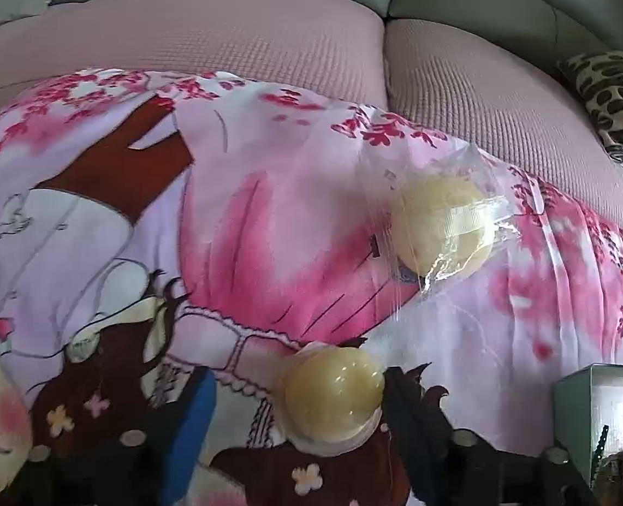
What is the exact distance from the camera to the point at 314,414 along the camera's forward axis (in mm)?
107

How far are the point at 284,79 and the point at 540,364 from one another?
1.024 feet

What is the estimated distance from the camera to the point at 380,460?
0.117 meters

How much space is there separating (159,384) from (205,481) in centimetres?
4.4

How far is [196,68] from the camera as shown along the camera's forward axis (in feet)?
0.922

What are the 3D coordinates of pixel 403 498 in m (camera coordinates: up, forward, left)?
(-0.101, 0.109, -0.041)

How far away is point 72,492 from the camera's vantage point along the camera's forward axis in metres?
0.055

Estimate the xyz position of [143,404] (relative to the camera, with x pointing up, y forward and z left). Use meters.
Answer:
(-0.060, 0.113, 0.068)

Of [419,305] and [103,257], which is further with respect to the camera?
[419,305]

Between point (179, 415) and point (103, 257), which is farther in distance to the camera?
point (103, 257)

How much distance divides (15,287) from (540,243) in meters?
0.328

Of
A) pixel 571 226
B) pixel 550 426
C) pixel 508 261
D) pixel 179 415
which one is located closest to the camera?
pixel 179 415

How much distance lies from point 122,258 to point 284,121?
0.455ft

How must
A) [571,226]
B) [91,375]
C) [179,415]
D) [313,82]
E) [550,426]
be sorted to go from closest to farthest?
[179,415]
[91,375]
[550,426]
[571,226]
[313,82]

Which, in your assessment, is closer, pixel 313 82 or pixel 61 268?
pixel 61 268

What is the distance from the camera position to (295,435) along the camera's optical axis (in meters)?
0.119

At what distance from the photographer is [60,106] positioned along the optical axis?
0.206 meters

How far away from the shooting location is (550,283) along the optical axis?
0.619ft

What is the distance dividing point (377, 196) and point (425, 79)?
273mm

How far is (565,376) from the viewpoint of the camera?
0.499ft

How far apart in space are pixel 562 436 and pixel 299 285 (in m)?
0.168

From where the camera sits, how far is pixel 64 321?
11.8cm

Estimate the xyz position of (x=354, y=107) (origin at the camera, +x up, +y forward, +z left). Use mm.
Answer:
(117, 249, -35)
